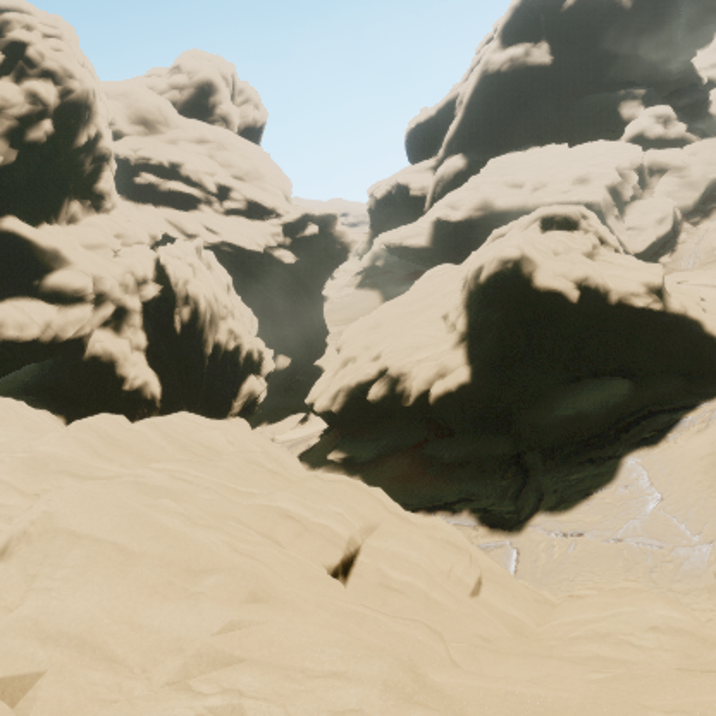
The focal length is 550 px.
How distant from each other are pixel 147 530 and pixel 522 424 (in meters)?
26.6

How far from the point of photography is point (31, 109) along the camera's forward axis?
125 feet

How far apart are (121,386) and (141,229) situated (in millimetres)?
13030

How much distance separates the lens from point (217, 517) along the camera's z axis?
454 inches

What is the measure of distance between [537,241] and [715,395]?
13351 millimetres

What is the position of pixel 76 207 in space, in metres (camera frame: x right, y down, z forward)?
(-19.64, -11.00, 40.83)

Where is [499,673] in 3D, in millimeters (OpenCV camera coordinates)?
(2576, 5464, 10179)

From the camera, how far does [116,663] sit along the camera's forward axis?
5774mm

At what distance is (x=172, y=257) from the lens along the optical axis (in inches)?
1652

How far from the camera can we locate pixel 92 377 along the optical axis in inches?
1417

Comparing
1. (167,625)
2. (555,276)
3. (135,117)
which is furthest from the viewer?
(135,117)

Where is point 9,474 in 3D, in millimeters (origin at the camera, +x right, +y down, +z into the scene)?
(-7478, 2391, 13511)

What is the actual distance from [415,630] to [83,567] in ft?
12.9

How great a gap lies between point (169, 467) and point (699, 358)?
3064cm

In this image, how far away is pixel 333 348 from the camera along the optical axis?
80.4 m

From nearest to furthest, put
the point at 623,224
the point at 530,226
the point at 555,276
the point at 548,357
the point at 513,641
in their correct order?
1. the point at 513,641
2. the point at 555,276
3. the point at 548,357
4. the point at 530,226
5. the point at 623,224

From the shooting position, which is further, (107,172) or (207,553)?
(107,172)

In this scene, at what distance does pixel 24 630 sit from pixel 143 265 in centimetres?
3657

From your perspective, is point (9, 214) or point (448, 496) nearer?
point (448, 496)

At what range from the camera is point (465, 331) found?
3314 centimetres

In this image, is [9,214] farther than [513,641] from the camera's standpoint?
Yes

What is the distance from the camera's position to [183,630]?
19.4 ft

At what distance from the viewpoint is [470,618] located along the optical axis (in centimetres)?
1205
